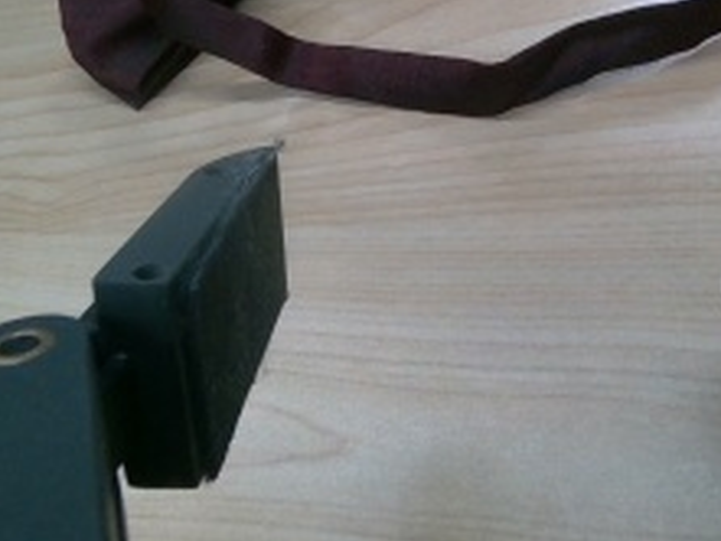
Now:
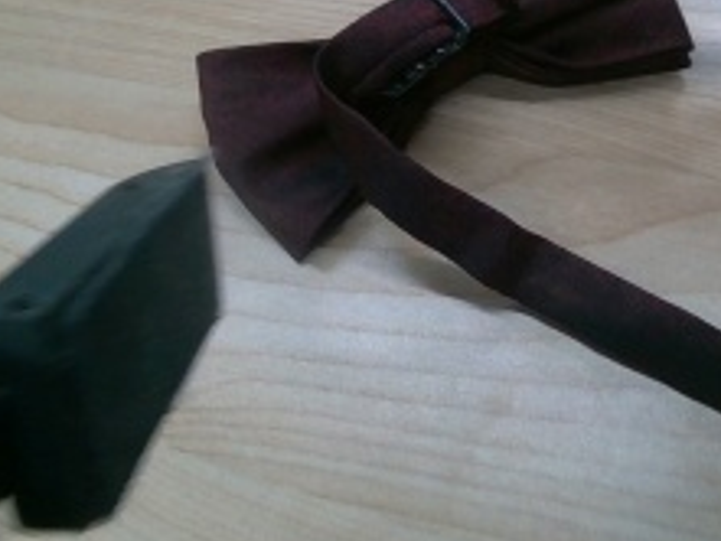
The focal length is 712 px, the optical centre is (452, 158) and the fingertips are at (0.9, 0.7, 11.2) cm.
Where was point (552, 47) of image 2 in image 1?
out of view
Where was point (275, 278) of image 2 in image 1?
[118, 124]
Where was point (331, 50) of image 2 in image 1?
out of view
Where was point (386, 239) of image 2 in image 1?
[202, 81]
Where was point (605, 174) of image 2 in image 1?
[357, 8]
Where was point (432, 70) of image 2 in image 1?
out of view
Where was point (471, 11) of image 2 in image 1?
out of view
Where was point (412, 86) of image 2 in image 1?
out of view
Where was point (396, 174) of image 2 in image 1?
[180, 8]
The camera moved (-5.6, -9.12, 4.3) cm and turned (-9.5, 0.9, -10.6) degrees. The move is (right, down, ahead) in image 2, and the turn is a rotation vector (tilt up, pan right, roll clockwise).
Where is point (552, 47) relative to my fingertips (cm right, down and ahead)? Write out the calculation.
Same point in image 1: out of view, so can't triangulate
Depth ≈ 18.0 cm
Right of the camera = (x - centre x) · depth / focal length = (552 - 452) · 18.0 / 712 = 2.5 cm
Down from the camera = (y - centre y) · depth / focal length = (47 - 158) · 18.0 / 712 = -2.8 cm
Offset = (right, down, depth) - fingertips = (2.5, -2.8, 18.0) - (0.9, 0.7, 11.2) = (1.6, -3.5, 6.8) cm
Between the fingers? no
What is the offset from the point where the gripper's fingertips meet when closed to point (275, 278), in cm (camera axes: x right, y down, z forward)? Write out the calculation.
Same point in image 1: (118, 124)
Lens distortion: small
With the camera's turn undone = (118, 124) rotated by (9.5, -0.9, 10.6) degrees = (118, -61)
Disparity in y = -61 - 278 = -339 px
Pixels from centre = -61 - 158 = -219 px
Depth = (focal length · move down - pixels from centre · move ahead) / disparity = (712 · (-9.12) - (-219) · 4.3) / (-339) = (-6493.44 - (-941.7)) / (-339) = -5551.74 / (-339) = 16.4 cm
Right of the camera = (x - centre x) · depth / focal length = (275 - 452) · 16.4 / 712 = -4.1 cm
Down from the camera = (y - centre y) · depth / focal length = (278 - 158) · 16.4 / 712 = 2.8 cm
Offset = (right, down, depth) - fingertips = (-4.1, 2.8, 16.4) - (0.9, 0.7, 11.2) = (-5.0, 2.1, 5.2) cm
Between the fingers? no
